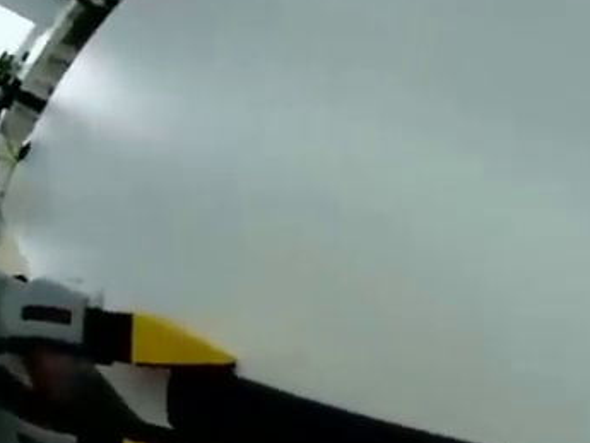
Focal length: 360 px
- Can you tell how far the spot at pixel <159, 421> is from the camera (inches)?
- roughly 6.6 in
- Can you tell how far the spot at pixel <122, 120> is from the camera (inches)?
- roughly 12.3 in
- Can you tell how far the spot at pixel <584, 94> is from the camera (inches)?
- roughly 4.9 in
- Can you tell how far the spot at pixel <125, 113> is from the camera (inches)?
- roughly 12.3 in
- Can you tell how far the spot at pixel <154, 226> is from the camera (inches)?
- roughly 8.7 in
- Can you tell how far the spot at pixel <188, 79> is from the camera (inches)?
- roughly 10.7 in
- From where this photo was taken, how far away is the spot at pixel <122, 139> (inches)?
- roughly 11.6 in
